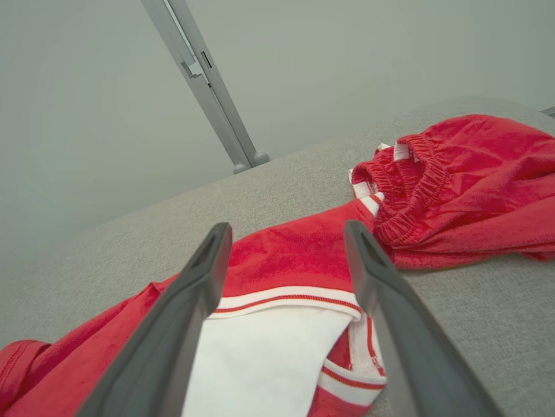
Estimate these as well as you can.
Measured in 3D, the distance from the surface at column 282, row 282 to the surface at column 272, row 184 is 0.182m.
The real-world distance between the surface at column 516, row 393 and the surface at column 44, row 381 is approximately 0.304m.
Comparing the surface at column 282, row 282 and the surface at column 272, row 184, the smaller distance from the camera belongs to the surface at column 282, row 282.
The photo places the surface at column 516, row 393 at a depth of 0.139m.
Looking through the camera, the surface at column 44, row 381 is about 0.202m away.
